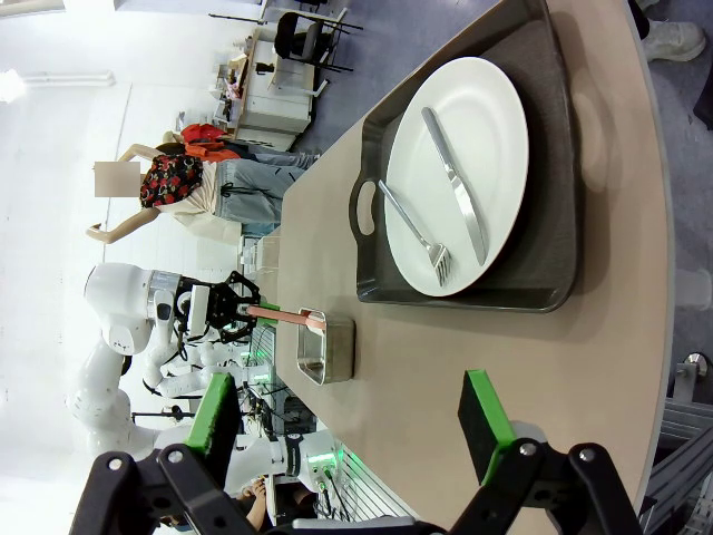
<question>What's the distance from my viewpoint to the spot at (183, 126), in m? Answer in JSON.</question>
<answer>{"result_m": 4.14}</answer>
<question>Please estimate how far the spot at (143, 194) lies from the spot at (526, 350). Report lengths in m. Answer in JSON.</question>
<answer>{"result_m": 1.87}</answer>
<question>What's the camera's distance to the spot at (204, 223), in m? Answer in JSON.</question>
<answer>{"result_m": 3.24}</answer>
<question>Let me know whether the spot at (221, 107) is farther from the camera than 7.8m. Answer in JSON.</question>
<answer>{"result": false}</answer>
<question>How far back from the lens is the spot at (143, 194), in m? Answer in JSON.</question>
<answer>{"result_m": 1.72}</answer>
<question>Now determine: the spot at (158, 139) or the spot at (447, 241), which is farther from the camera? Answer in JSON.</question>
<answer>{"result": "spot at (158, 139)"}</answer>
<question>Give an estimate of the distance between the spot at (158, 139) and the spot at (183, 126). Report lengths in m. Answer in JSON.</question>
<answer>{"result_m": 0.32}</answer>
<question>Not the pixel distance, the real one: how far is the spot at (447, 241) from the spot at (221, 107), in m? Answer in JSON.</question>
<answer>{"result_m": 4.48}</answer>
